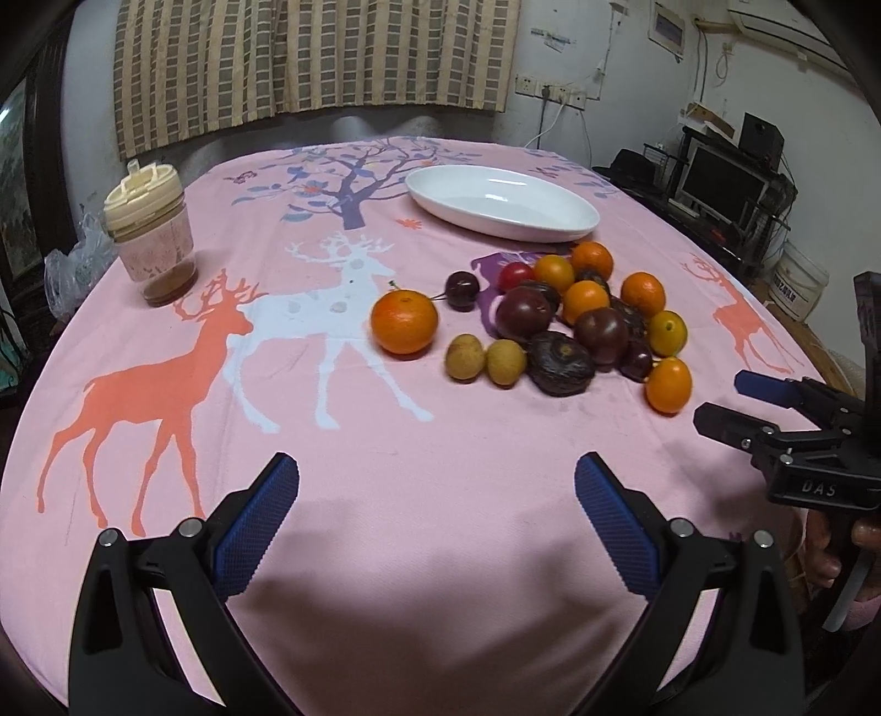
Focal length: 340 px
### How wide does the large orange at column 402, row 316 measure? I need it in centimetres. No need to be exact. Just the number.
4

